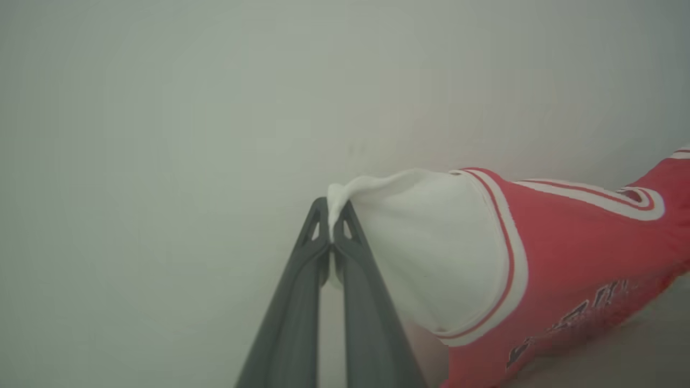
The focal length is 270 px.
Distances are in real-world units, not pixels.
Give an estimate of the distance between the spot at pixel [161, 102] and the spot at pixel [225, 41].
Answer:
7.7 cm
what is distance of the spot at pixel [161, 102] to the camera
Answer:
22.7 cm
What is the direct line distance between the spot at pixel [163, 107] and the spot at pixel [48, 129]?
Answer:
9.4 cm
